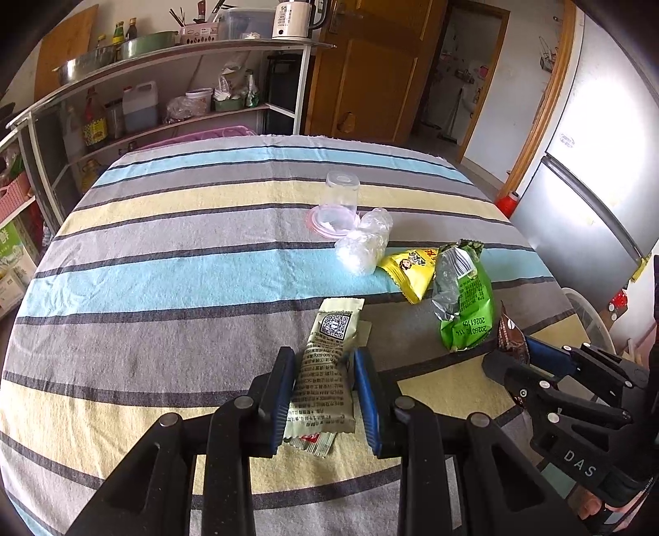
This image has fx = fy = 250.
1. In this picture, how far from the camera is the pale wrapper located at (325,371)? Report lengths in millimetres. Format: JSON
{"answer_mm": 112}
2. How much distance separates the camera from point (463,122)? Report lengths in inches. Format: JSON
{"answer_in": 103.4}
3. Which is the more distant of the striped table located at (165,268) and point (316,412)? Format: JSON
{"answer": "striped table located at (165,268)"}
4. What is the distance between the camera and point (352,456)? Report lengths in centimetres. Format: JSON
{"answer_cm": 9.9}
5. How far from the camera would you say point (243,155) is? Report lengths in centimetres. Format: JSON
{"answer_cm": 27.4}
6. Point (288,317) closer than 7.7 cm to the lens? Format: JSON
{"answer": false}
